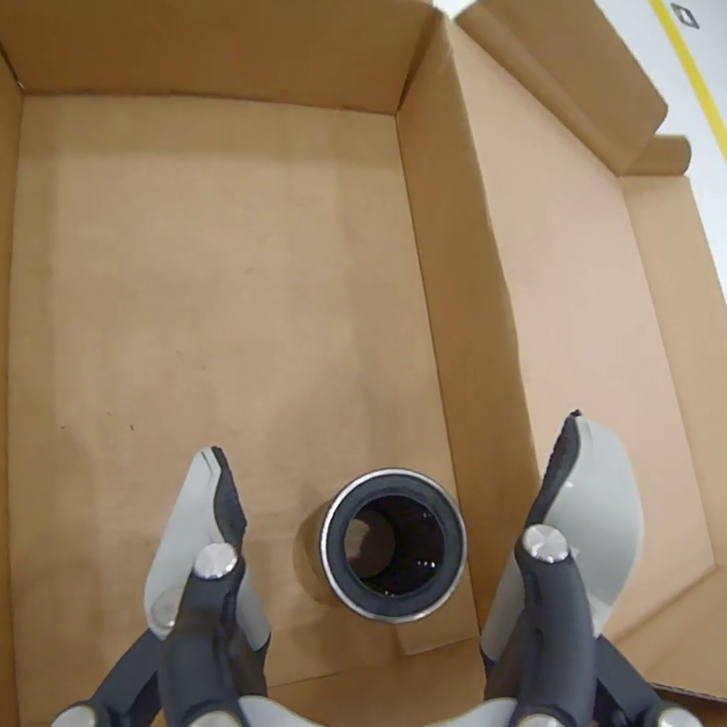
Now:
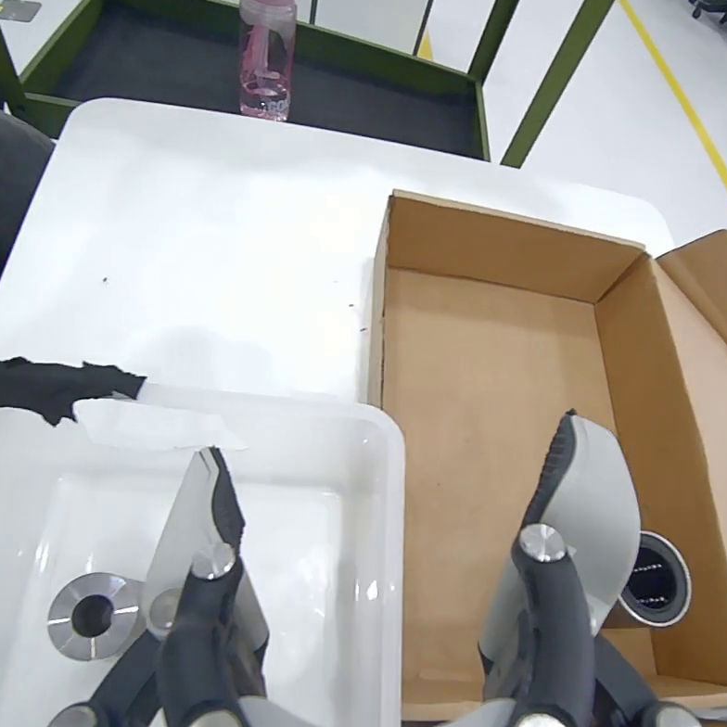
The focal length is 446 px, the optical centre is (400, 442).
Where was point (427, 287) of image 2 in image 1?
[106, 117]
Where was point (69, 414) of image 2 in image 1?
out of view
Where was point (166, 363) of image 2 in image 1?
out of view
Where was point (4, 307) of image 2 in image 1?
out of view
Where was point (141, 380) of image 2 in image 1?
out of view
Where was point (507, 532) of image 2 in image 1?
[250, 479]
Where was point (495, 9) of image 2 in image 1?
out of view
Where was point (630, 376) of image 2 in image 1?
[435, 218]
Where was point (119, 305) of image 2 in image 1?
out of view
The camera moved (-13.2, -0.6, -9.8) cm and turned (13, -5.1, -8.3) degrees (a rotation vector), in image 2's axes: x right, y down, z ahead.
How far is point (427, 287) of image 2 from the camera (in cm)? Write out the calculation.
Same point in image 1: (106, 117)
Lens distortion: too large to triangulate
Estimated depth ≈ 36.7 cm
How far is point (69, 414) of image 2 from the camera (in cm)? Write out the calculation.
Same point in image 1: out of view, so can't triangulate
Estimated depth ≈ 19.9 cm
